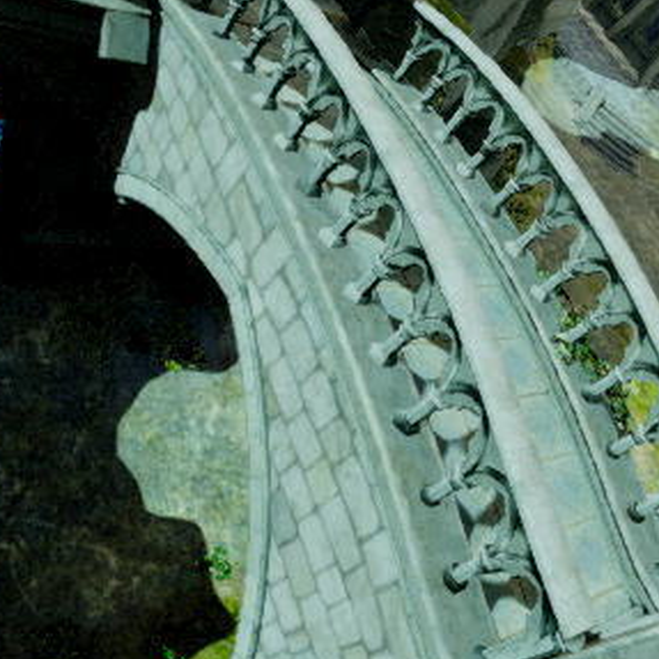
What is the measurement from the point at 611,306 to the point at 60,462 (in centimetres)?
878

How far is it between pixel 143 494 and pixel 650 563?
26.0 feet

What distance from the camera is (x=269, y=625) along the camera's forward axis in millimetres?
8099

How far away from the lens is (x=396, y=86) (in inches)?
425

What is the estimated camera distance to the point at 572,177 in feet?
28.5

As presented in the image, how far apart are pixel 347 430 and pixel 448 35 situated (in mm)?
5921

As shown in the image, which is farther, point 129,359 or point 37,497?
point 129,359

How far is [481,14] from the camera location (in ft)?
52.6

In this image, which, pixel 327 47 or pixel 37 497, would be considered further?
pixel 37 497

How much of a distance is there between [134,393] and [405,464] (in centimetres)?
806

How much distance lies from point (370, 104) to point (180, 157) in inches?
130

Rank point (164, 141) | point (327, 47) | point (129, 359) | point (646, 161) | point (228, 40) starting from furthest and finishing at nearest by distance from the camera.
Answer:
1. point (646, 161)
2. point (129, 359)
3. point (164, 141)
4. point (228, 40)
5. point (327, 47)

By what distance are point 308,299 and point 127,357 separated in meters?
7.34

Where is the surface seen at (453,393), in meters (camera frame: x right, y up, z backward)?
(1.04, -0.54, -6.33)

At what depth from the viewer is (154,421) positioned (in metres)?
13.4

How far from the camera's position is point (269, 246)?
7.89m

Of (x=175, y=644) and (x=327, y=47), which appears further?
(x=175, y=644)

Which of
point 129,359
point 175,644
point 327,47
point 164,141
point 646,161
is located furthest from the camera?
point 646,161

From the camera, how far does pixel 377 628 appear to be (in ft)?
22.4

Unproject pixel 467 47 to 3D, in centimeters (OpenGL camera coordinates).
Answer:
(181, 377, -974)

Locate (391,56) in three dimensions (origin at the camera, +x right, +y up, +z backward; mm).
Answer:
(1040, 4718, -12537)

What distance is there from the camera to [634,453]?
832 inches

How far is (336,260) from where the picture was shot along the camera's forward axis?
7337 millimetres
